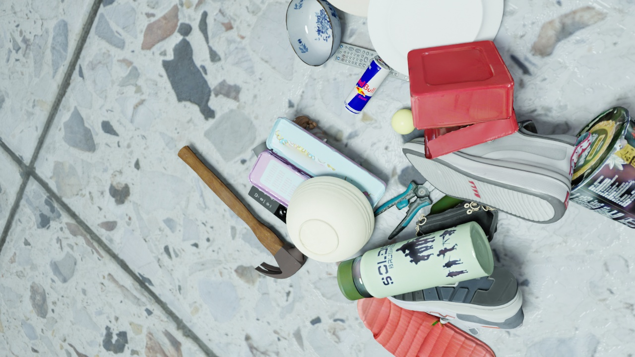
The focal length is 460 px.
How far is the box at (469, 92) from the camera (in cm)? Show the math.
Opposite edges: (452, 44), (465, 148)
Actual span across the line of sight ≈ 14.2 cm
Span in pixels = √((465 - 452)² + (148 - 44)²) = 105 px
Distance from the camera = focal length × actual span / span in pixels = 460 × 14.2 / 105 = 62.2 cm
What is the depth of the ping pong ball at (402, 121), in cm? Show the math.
Opposite edges: (403, 108), (403, 135)
Actual span across the line of sight ≈ 4.2 cm
Span in pixels = 135 - 108 = 27 px
Distance from the camera = focal length × actual span / span in pixels = 460 × 4.2 / 27 = 71.6 cm
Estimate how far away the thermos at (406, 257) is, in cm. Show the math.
Opposite edges: (338, 283), (490, 246)
Actual span across the line of sight ≈ 23.5 cm
Span in pixels = √((490 - 338)² + (283 - 246)²) = 156 px
Distance from the camera = focal length × actual span / span in pixels = 460 × 23.5 / 156 = 69.3 cm
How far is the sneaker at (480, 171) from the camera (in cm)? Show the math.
Opposite edges: (404, 144), (569, 195)
Actual span across the line of sight ≈ 24.3 cm
Span in pixels = √((569 - 404)² + (195 - 144)²) = 173 px
Distance from the camera = focal length × actual span / span in pixels = 460 × 24.3 / 173 = 64.6 cm
